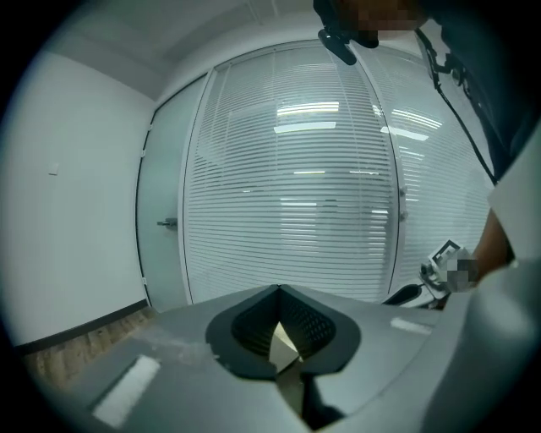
what depth is the point at (184, 144) at
=> about 25.0 inches
Tell me which of the point at (178, 168) and the point at (293, 264) is more distant from the lens.
=> the point at (178, 168)
I want to know how far the point at (292, 141) is from the camera.
=> about 20.2 inches
